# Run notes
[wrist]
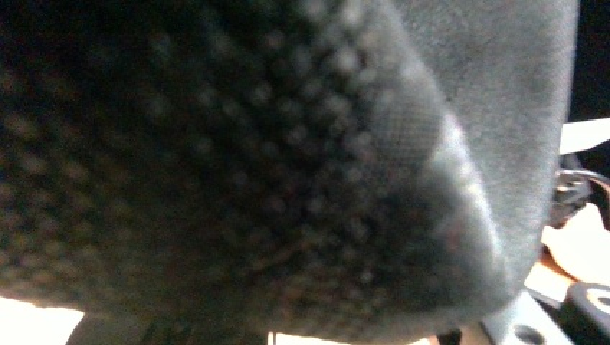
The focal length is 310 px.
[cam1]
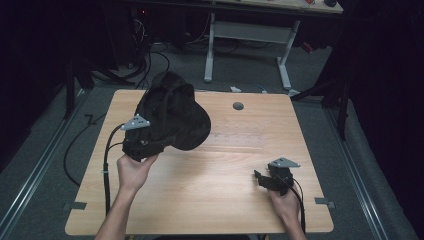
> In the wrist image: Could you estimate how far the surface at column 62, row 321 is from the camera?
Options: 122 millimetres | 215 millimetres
215 millimetres
